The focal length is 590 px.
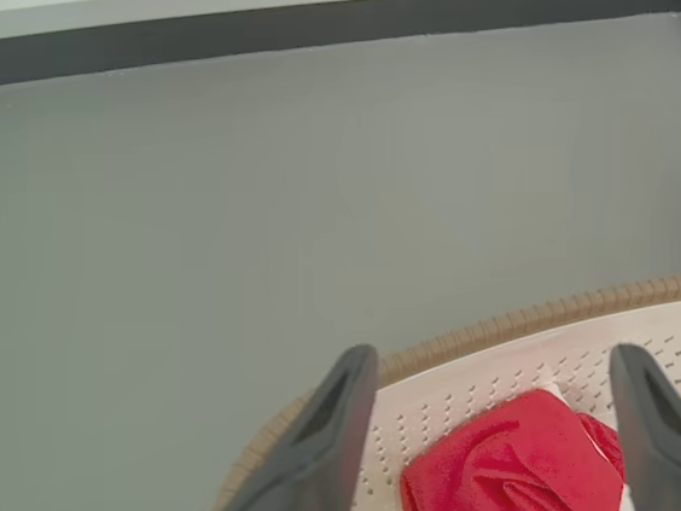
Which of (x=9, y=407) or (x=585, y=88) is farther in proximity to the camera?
(x=585, y=88)

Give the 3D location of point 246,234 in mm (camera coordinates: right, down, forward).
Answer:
(-61, -13, 444)

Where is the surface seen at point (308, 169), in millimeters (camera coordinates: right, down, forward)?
(-19, -63, 470)

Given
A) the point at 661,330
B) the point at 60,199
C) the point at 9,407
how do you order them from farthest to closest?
the point at 60,199
the point at 9,407
the point at 661,330

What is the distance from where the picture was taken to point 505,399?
299 mm

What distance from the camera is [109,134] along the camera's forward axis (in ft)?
1.611

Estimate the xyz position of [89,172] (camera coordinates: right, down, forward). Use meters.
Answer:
(-0.170, -0.056, 0.475)

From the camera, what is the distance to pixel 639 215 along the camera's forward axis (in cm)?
43.7

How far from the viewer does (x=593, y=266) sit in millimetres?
416

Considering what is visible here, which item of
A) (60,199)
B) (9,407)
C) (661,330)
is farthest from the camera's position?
(60,199)

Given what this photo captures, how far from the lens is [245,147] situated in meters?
0.481

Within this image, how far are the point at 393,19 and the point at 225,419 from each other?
349 mm

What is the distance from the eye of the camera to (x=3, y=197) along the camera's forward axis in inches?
18.39

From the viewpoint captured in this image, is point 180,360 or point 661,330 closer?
point 661,330

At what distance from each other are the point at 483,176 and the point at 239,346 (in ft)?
0.731

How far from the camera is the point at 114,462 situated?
0.370m

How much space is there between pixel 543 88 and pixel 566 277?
0.604ft

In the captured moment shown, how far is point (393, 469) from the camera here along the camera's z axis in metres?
0.318

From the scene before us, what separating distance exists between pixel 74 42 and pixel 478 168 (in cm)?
31.0

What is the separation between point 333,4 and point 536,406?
0.366m

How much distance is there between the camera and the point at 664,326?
0.264 metres

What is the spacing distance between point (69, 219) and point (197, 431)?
0.179 m

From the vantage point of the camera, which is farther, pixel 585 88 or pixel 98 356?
pixel 585 88
